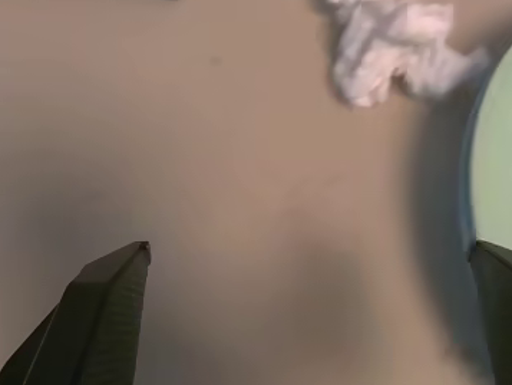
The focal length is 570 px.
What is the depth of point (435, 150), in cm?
21.3
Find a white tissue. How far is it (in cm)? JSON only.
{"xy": [392, 38], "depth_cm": 22.5}
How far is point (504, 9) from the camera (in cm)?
24.0
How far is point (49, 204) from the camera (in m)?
0.206
